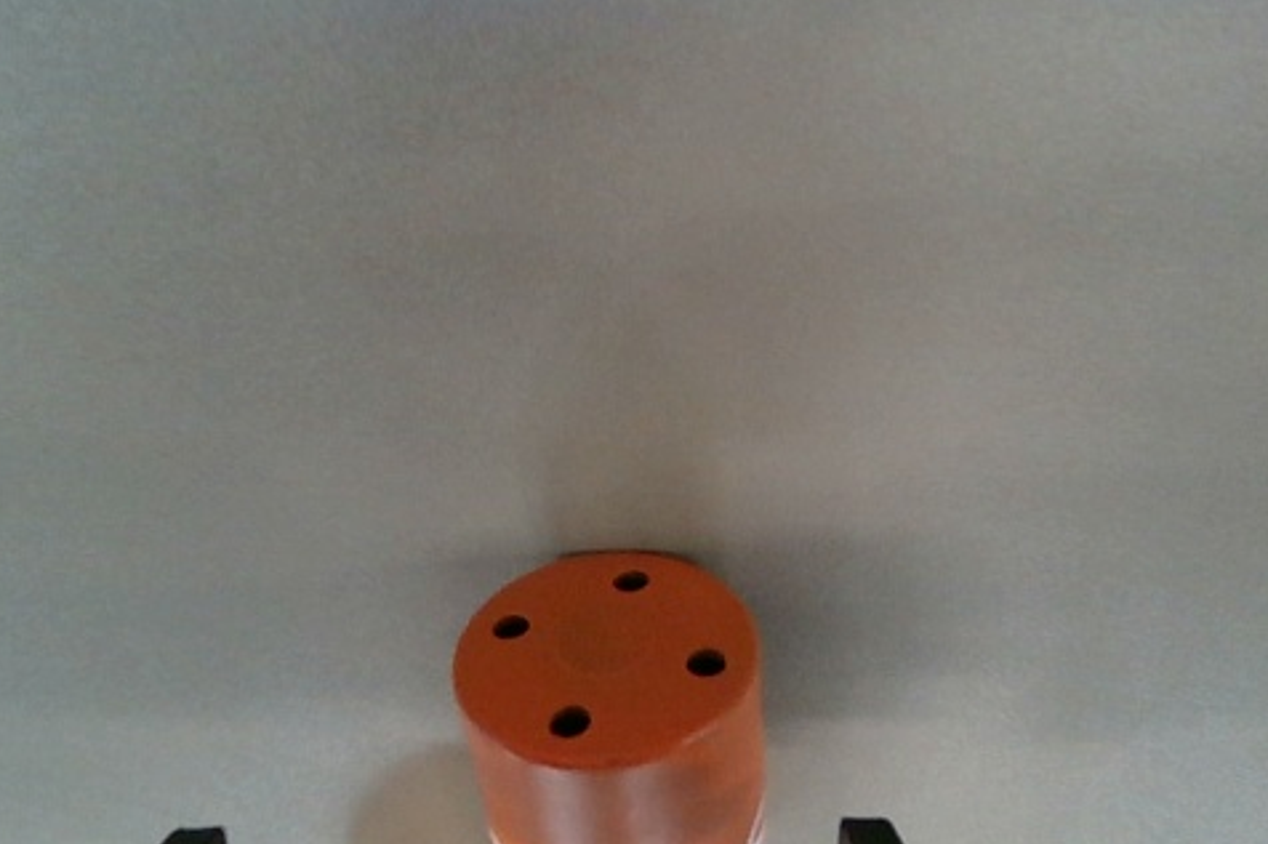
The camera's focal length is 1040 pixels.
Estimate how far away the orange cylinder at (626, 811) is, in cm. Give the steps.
Physical size ≈ 4.1 cm
Edge pixels: (489, 820), (760, 803)
Size in the image = √((760 − 489)² + (820 − 803)²) = 272 px
Distance from the camera = focal length × physical size ÷ size in the image = 1040 × 4.1 ÷ 272 = 15.7 cm
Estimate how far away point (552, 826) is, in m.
0.145
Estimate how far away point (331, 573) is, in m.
0.179
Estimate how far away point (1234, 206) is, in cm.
12.6
